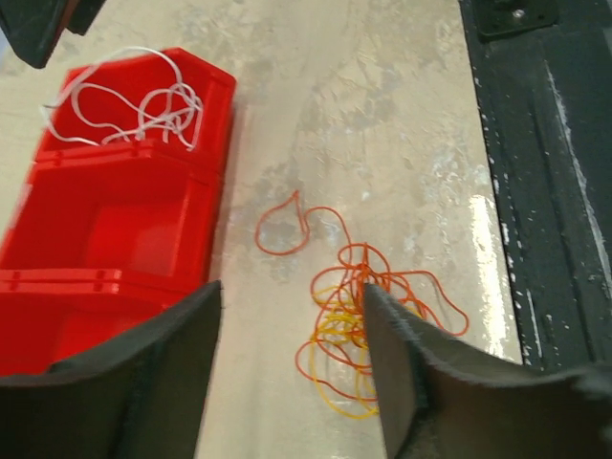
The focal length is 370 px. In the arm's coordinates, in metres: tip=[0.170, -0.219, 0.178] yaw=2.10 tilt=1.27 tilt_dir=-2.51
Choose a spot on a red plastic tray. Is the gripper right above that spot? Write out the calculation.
Red plastic tray: at (135, 76)
Where the gripper would land: (361, 345)
Gap right in the picture ≈ -0.219 m
Gap up in the picture ≈ 0.277 m
Picture right, in the arm's axes = (cos(yaw), sin(yaw)) = (cos(2.10), sin(2.10)) = (-0.505, 0.863)
Picture up, in the arm's axes = (-sin(yaw), cos(yaw)) = (-0.863, -0.505)
Move = gap right × picture right + gap up × picture up = -0.219 × (-0.505, 0.863) + 0.277 × (-0.863, -0.505) = (-0.128, -0.329) m
Goal = tip + move = (0.170, -0.219) + (-0.128, -0.329) = (0.042, -0.548) m
Distance to move = √((-0.128)² + (-0.329)²) = 0.353 m
Lined up (within 0.02 m)? 0.353 ≥ 0.02, so no
